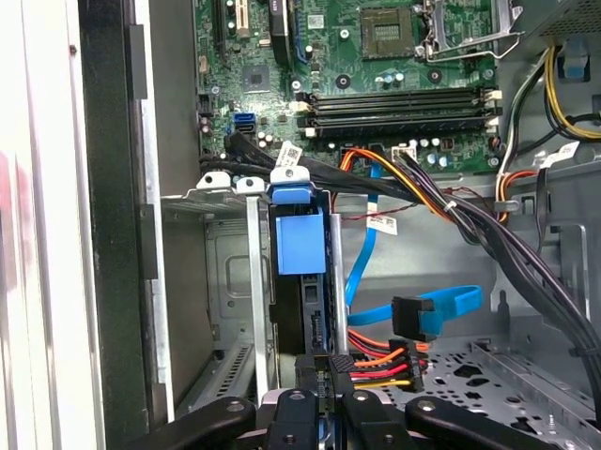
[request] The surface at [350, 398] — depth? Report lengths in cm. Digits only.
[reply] 11.8
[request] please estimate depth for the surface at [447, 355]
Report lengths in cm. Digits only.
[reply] 30.7
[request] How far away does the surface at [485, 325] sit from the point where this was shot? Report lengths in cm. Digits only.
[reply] 32.1
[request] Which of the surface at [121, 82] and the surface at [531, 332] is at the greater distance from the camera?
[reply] surface at [531, 332]
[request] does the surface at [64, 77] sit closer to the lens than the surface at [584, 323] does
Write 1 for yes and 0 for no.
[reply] 0
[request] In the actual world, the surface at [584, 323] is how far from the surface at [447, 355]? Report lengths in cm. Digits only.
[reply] 13.1
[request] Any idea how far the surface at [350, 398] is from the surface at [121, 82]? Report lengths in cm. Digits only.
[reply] 14.8
